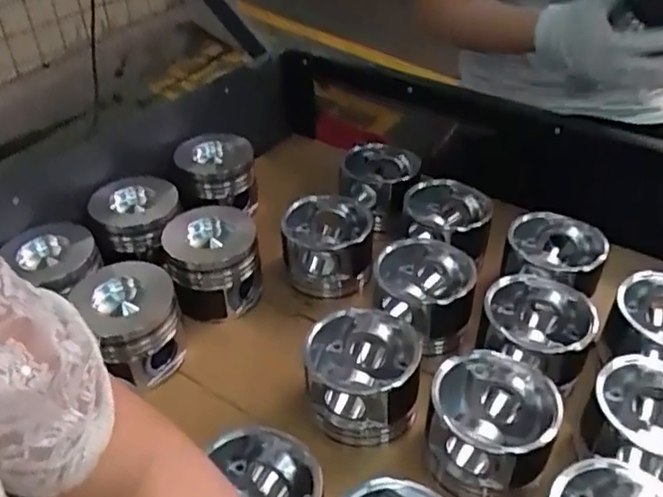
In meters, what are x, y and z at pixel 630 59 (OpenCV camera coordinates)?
(0.364, -0.231, 0.769)

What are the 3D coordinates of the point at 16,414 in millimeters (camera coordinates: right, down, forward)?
(-129, 68, 259)

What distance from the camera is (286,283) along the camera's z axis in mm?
840

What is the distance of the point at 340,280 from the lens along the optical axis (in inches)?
31.22

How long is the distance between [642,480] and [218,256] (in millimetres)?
490

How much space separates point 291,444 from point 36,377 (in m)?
0.31

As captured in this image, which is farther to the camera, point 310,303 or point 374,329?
point 310,303

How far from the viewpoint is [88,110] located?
2383mm

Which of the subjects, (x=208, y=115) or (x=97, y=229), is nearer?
(x=97, y=229)

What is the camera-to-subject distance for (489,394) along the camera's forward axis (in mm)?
617

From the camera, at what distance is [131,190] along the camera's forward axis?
83.1cm

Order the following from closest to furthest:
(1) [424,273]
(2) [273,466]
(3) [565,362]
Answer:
1. (2) [273,466]
2. (3) [565,362]
3. (1) [424,273]

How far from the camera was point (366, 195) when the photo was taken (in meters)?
0.91

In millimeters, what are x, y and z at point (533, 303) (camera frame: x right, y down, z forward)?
(221, 61, 691)

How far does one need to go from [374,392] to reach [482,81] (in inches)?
25.79

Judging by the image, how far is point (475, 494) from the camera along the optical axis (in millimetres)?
558

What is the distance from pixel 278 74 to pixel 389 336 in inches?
23.92

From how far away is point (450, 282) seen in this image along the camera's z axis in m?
0.74

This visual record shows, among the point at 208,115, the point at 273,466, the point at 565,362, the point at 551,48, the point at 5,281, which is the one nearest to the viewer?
the point at 5,281

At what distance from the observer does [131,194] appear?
0.83 metres

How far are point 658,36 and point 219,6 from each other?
0.76m

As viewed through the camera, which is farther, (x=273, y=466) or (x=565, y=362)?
(x=565, y=362)

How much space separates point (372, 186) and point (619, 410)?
1.437 ft
